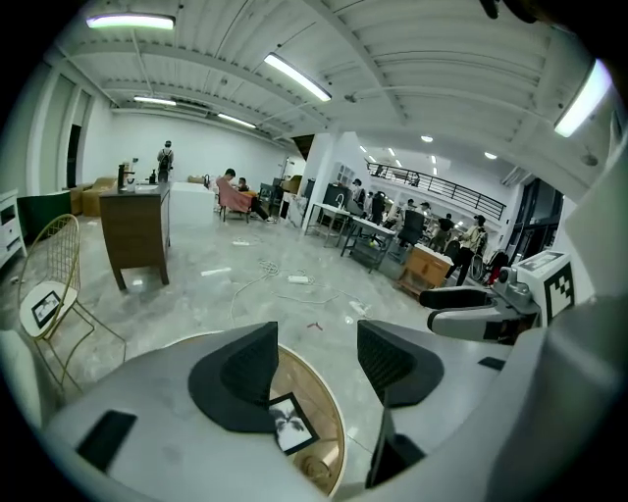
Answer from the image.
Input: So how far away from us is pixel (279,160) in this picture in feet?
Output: 17 feet
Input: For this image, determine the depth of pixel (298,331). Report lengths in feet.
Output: 3 feet
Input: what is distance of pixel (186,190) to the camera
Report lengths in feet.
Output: 6 feet
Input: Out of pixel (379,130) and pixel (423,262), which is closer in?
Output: pixel (423,262)
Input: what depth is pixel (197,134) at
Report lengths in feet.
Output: 10 feet
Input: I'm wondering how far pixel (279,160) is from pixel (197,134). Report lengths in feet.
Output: 10 feet
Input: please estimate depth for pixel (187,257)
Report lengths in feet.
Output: 4 feet
